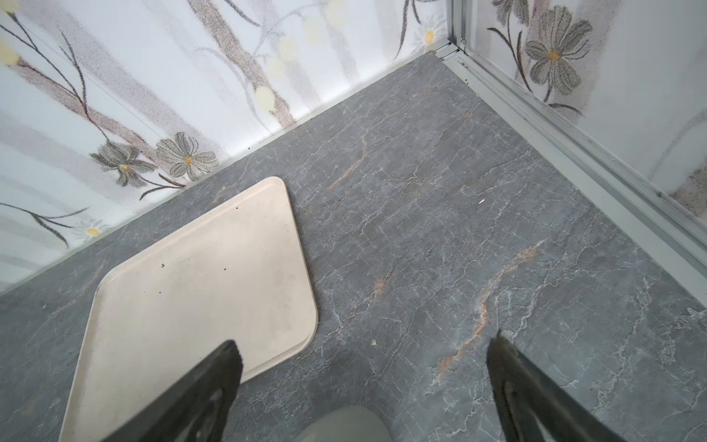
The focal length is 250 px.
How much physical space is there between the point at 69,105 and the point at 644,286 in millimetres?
778

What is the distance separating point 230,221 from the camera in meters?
0.425

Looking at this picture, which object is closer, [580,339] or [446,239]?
[580,339]

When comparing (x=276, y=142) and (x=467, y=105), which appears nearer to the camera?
(x=467, y=105)

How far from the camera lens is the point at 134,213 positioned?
1.846 feet

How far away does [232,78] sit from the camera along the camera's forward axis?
446 mm

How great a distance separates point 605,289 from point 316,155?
0.405 metres

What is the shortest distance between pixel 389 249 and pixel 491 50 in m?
0.404

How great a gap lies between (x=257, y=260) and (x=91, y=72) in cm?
37.1

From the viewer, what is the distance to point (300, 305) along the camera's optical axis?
0.317 meters

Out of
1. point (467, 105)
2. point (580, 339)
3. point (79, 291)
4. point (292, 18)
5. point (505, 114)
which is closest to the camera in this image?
point (580, 339)

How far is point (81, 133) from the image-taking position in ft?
1.410

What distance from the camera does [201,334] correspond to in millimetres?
343

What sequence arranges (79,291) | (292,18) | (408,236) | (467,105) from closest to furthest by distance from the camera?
1. (408,236)
2. (467,105)
3. (292,18)
4. (79,291)

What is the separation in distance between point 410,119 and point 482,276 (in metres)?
0.255

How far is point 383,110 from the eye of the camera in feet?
1.437

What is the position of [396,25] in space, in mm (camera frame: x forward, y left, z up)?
(472, -63, 330)

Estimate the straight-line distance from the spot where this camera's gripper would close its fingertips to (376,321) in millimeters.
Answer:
201

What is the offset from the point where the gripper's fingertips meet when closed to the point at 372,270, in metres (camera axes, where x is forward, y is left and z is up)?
(0.218, -0.013, -0.017)

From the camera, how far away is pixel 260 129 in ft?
1.722

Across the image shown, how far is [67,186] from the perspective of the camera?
48.2 cm

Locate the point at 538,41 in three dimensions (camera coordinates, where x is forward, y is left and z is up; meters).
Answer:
(0.357, -0.251, 0.230)

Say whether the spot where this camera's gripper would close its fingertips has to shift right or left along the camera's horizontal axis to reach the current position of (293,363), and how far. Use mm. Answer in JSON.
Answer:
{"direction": "left", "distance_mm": 80}

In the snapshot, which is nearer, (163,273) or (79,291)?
(163,273)

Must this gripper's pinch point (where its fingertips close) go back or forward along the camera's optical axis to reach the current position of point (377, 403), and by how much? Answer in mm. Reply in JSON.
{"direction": "forward", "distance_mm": 154}

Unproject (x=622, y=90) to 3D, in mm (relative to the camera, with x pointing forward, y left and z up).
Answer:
(284, -296, 130)

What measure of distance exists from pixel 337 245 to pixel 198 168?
400 mm
